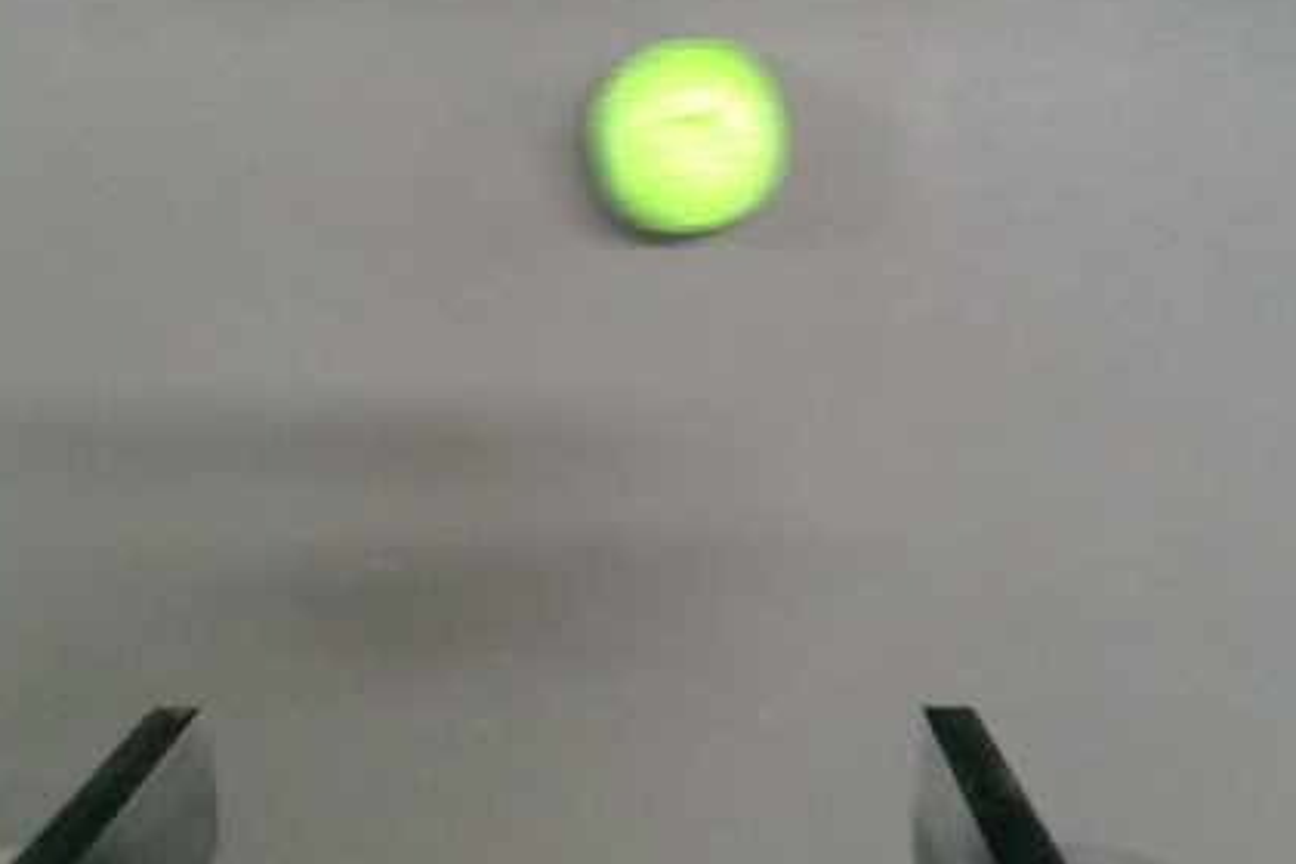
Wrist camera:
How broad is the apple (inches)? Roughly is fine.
3 in
